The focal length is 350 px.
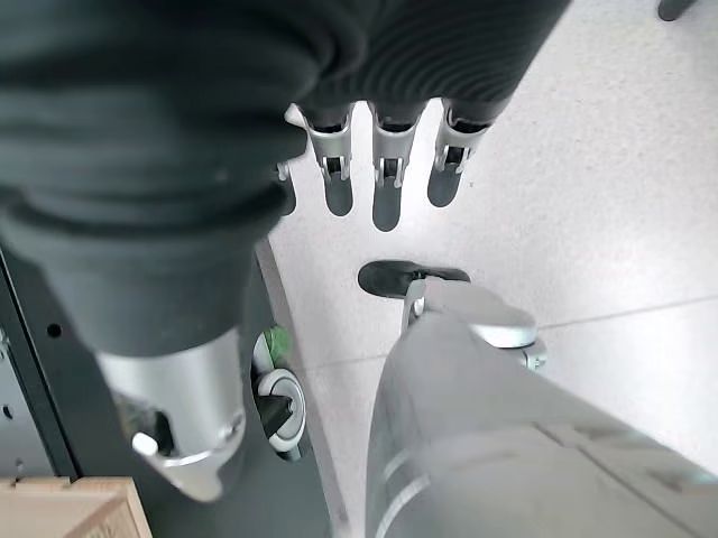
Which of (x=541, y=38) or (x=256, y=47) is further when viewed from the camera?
(x=541, y=38)

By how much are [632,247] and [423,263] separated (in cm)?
31.2

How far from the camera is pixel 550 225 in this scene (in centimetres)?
56.6

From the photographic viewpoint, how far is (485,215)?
58.5cm

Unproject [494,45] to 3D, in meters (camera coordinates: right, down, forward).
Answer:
(0.030, -0.048, 0.071)

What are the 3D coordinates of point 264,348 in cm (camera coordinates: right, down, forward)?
(-14.3, 11.4, 64.9)

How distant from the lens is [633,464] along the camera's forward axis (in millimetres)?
104

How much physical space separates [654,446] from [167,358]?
148mm

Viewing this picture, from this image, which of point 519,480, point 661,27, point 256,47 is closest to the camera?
point 256,47

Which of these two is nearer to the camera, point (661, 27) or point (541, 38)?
point (541, 38)

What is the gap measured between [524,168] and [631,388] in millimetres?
390

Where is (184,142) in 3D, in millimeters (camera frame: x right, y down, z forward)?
(-20, -18, 45)

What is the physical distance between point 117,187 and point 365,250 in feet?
1.971

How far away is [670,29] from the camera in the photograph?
1.654 feet

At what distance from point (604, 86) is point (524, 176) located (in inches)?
6.52

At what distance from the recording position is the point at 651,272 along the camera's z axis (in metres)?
0.542

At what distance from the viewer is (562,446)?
114mm

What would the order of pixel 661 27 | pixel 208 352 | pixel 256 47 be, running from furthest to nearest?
pixel 661 27 > pixel 208 352 > pixel 256 47

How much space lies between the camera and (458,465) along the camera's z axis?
11.3 centimetres

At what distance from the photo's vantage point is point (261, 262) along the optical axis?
2.285ft

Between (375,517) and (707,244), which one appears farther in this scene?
(707,244)

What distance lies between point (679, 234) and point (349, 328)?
53.4cm

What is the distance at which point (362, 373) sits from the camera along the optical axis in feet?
2.220
